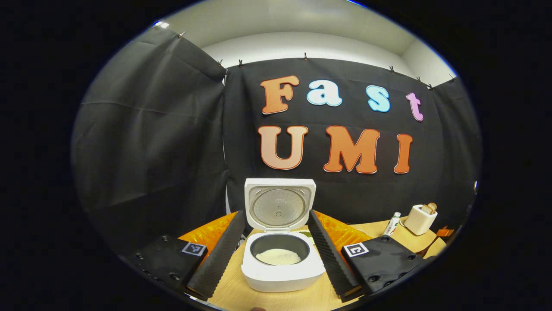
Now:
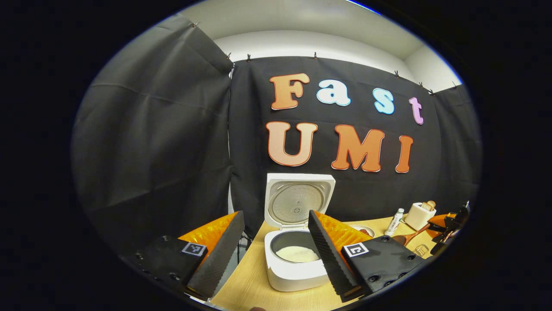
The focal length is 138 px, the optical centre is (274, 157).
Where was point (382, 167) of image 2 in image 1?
[379, 168]
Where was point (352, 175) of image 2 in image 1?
[346, 177]
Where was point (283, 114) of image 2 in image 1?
[275, 118]
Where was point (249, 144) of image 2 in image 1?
[243, 149]
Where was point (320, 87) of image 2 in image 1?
[310, 88]
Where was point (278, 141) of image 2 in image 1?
[270, 145]
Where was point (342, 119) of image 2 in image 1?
[334, 120]
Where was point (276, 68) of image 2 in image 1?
[267, 72]
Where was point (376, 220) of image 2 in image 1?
[372, 223]
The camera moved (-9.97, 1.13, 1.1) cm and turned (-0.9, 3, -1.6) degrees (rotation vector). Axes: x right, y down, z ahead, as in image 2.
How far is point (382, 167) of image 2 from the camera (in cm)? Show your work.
Same point in image 1: (379, 168)
Lens distortion: too large to triangulate
Depth by eye: about 71.9 cm
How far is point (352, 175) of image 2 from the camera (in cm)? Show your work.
Same point in image 1: (346, 177)
Lens distortion: too large to triangulate
Depth by eye: about 78.0 cm
